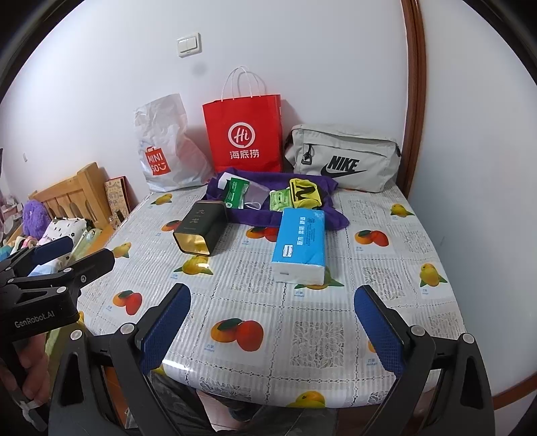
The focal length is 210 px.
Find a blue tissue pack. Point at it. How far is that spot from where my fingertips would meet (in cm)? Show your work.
Where the fingertips would meet: at (274, 285), depth ≈ 12.9 cm
Blue tissue pack: at (299, 250), depth ≈ 34.3 cm
Forward = object depth - fingertip depth = 34.3 - 12.9 = 21.4 cm
Right of the fingertips ≈ 4.3 cm
Down from the fingertips ≈ 0.1 cm
Distance = sqrt(forward^2 + right^2 + down^2) = sqrt(21.4^2 + 4.3^2 + 0.1^2) = 21.8 cm
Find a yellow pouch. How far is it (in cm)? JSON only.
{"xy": [304, 193], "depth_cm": 50.2}
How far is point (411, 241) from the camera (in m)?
0.414
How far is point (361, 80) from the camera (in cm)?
53.4
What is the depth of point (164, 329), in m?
0.077
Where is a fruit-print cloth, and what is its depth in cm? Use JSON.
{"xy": [314, 353], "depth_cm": 25.6}
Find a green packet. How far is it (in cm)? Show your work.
Position in the image: (280, 199)
Edge pixels: (270, 202), (291, 198)
Apparent size = sqrt((291 - 270)^2 + (202 - 198)^2) = 21 px
Physical size ≈ 5.3 cm
Distance from the camera = focal length * physical size / apparent size = 210 * 5.3 / 21 = 53.0 cm
